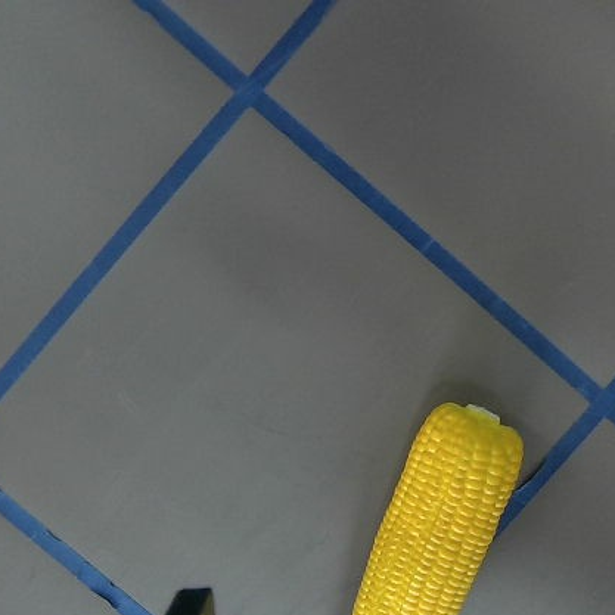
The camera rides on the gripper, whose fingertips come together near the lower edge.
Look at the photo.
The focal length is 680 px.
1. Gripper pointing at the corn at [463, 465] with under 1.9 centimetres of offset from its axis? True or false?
False
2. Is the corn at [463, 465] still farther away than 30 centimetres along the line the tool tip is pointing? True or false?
False
